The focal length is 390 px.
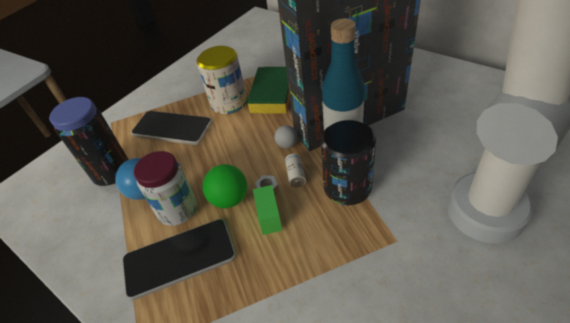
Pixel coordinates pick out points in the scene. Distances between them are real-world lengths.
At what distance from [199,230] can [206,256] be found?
0.149 ft

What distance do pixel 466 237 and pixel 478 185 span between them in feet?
0.263

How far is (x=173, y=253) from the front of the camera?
55.1 cm

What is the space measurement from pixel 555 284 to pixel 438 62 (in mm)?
476

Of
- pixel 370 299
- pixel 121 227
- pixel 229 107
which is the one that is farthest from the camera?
pixel 229 107

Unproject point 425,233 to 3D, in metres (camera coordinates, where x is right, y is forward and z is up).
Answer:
(0.193, 0.538, -0.099)

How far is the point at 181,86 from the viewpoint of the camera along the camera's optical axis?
0.839 m

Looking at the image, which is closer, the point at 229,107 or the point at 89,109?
the point at 89,109

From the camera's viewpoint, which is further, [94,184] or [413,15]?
[94,184]

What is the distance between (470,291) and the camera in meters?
0.478

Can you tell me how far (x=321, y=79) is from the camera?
1.878ft

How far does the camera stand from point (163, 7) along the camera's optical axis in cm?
261.9

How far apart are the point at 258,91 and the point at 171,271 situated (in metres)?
0.371

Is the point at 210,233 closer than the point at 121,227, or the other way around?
the point at 210,233

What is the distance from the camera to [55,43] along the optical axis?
95.95 inches

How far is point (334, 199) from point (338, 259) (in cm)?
9.3

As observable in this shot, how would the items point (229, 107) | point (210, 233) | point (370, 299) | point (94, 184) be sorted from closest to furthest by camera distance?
point (370, 299)
point (210, 233)
point (94, 184)
point (229, 107)

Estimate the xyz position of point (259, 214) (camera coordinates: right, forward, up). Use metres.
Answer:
(-0.036, 0.542, -0.074)

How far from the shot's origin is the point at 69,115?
57.1 centimetres

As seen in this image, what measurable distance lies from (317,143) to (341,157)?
0.522 feet

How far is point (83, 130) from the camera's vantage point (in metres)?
0.574

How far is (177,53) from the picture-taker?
2194mm

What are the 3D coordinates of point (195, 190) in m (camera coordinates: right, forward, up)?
(-0.145, 0.635, -0.048)
